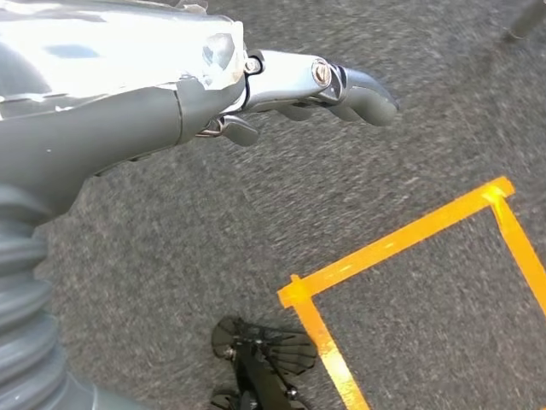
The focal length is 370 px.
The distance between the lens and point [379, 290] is 56.3 cm.
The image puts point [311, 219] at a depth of 58.3 cm.
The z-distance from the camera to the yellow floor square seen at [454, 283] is 55.1 cm.
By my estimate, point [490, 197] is 54.9 cm from the camera.
